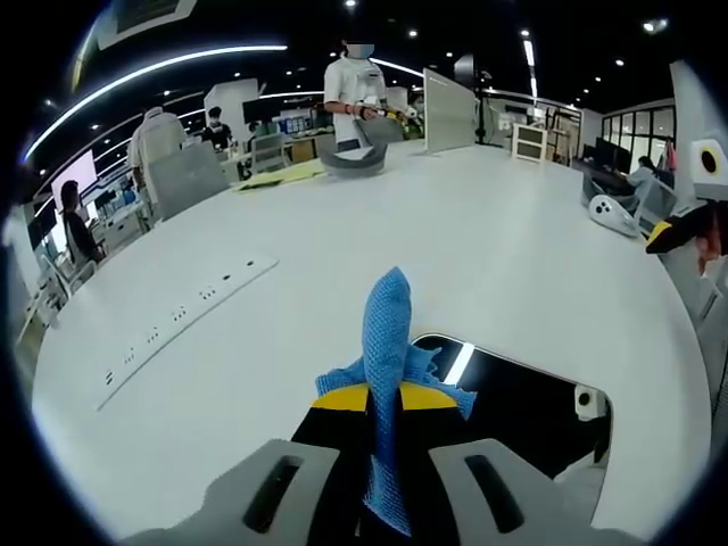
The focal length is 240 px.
Query: What depth does the camera see the white table at [455, 239] at? Answer in a sentence.
Result: That's 0.274 m.
Query: please estimate depth for the blue cleaning cloth at [387, 341]
Answer in a sentence.
Result: That's 0.113 m.
Query: How far does the long white power strip at [191, 313] lie from the point of view of this shot? Tell me briefly.
Result: 0.192 m.
